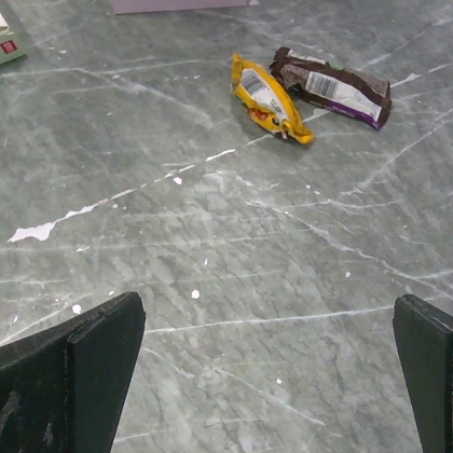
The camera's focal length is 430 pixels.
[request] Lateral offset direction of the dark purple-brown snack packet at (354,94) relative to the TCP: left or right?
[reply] right
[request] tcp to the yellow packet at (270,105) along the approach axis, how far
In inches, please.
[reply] 10.6 in
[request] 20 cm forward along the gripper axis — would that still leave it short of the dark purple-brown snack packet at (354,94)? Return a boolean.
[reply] true
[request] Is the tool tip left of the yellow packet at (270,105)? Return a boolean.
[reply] false
